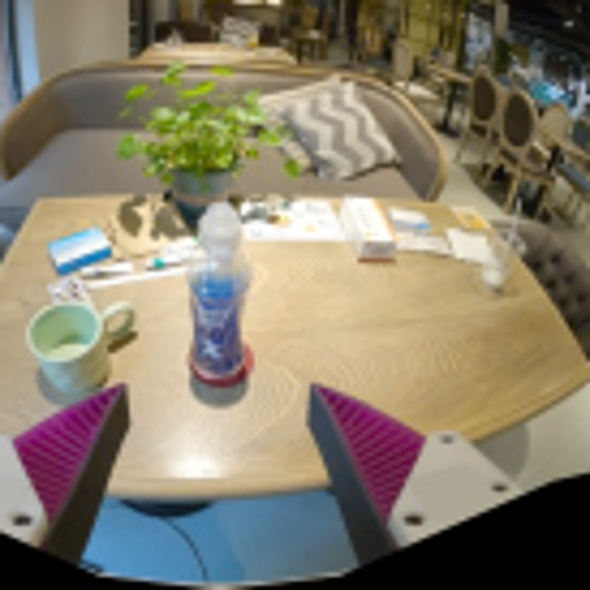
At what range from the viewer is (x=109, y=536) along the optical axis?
2.641 feet

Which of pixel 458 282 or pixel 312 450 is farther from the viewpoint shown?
pixel 458 282

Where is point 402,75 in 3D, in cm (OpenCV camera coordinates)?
(128.4, -229.0, 346.3)

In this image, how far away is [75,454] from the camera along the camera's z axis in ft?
0.292

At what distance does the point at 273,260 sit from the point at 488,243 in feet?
1.844

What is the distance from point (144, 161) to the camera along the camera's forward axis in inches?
49.32

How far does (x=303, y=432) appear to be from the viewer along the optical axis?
0.454m

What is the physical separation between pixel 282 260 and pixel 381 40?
6.384 metres

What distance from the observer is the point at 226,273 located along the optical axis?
360 millimetres

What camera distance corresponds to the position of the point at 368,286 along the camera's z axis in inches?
26.51

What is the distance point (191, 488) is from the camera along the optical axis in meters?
0.376

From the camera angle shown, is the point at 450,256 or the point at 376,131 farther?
the point at 376,131

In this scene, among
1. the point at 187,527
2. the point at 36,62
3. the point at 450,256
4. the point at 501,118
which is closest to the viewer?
the point at 450,256

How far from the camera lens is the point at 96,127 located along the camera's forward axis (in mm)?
1402

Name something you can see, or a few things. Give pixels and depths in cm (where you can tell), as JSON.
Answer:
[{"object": "pale green cup", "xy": [66, 346]}, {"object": "clear bottle", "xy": [217, 299]}, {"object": "green leafy plant", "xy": [195, 139], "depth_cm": 58.8}]

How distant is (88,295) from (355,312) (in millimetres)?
438

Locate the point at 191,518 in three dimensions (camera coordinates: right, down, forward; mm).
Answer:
(-258, 659, 916)

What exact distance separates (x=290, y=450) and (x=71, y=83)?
5.474 feet
